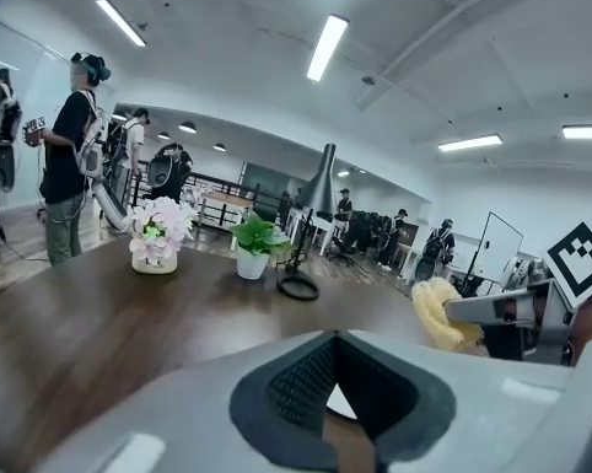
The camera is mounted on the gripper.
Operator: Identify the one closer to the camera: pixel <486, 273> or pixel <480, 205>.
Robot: pixel <486, 273>
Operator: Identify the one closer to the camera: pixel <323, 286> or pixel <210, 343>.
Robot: pixel <210, 343>
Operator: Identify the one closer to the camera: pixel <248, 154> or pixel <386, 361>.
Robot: pixel <386, 361>
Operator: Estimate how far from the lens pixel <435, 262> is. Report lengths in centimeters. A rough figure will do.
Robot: 243
